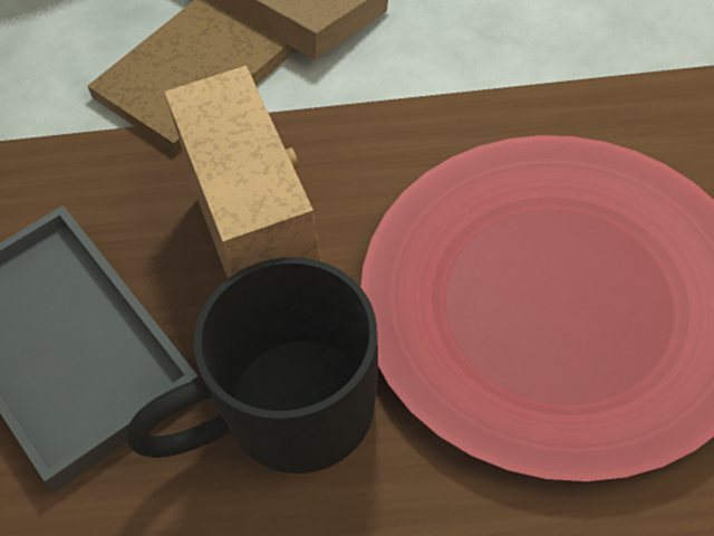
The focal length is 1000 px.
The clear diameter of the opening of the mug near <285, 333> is 2.9 inches.
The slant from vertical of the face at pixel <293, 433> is 2 deg.
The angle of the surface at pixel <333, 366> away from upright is 90 deg.
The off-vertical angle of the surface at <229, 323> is 2 deg.
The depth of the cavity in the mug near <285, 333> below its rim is 2.6 inches.
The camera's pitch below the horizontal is 57 deg.
